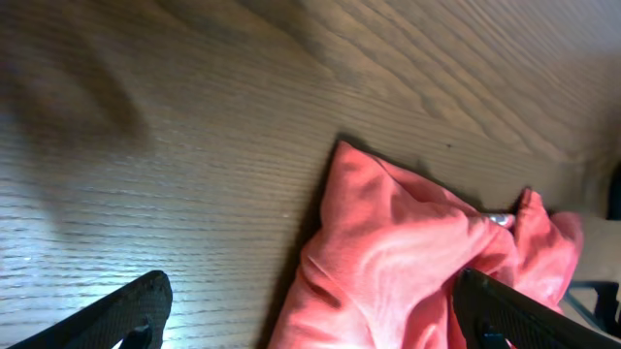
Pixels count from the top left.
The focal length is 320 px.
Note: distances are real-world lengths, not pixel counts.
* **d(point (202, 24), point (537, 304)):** 0.155 metres
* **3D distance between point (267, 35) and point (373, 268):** 0.143 metres
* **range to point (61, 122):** 0.120 metres
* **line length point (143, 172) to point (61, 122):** 0.035 metres
